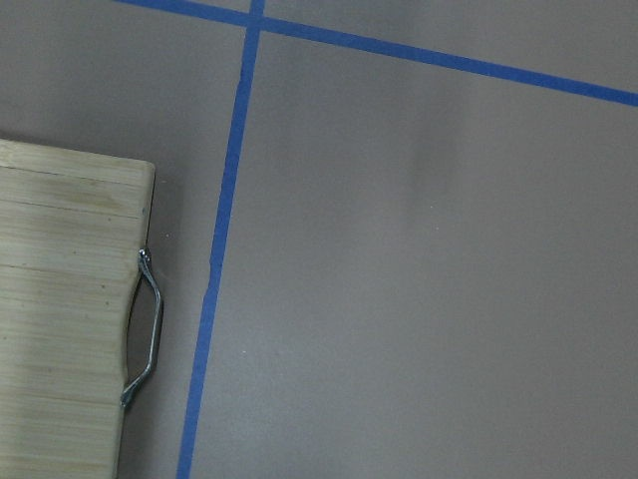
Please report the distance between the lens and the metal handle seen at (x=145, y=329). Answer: Around 34.9 cm
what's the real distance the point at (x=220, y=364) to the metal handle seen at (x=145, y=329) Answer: Around 6.3 cm
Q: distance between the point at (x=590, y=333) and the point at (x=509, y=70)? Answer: Around 22.8 cm
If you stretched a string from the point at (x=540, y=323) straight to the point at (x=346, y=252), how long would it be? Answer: Around 17.3 cm
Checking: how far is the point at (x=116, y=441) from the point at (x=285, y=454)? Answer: Around 12.8 cm
